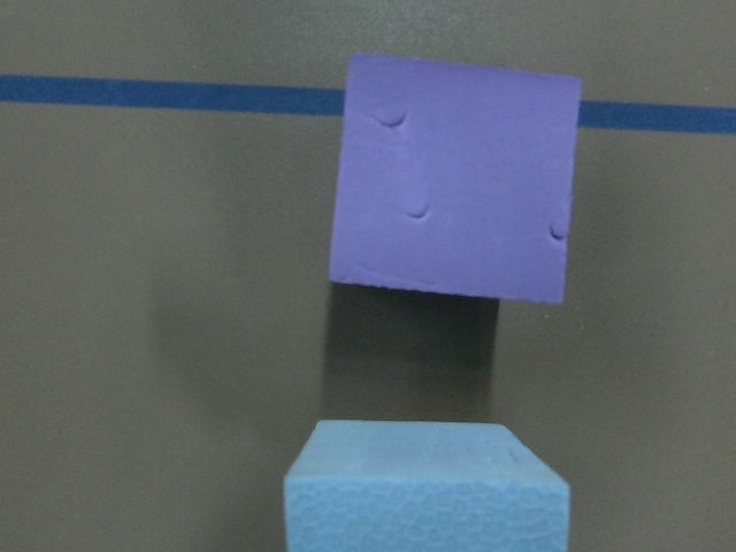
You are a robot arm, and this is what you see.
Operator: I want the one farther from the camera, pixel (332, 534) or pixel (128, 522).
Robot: pixel (128, 522)
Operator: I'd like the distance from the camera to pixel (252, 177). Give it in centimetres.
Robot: 19.4 centimetres
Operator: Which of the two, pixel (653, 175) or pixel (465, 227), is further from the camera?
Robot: pixel (653, 175)
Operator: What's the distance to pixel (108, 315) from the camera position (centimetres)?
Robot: 19.3 centimetres
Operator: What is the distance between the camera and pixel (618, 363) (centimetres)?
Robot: 19.8 centimetres
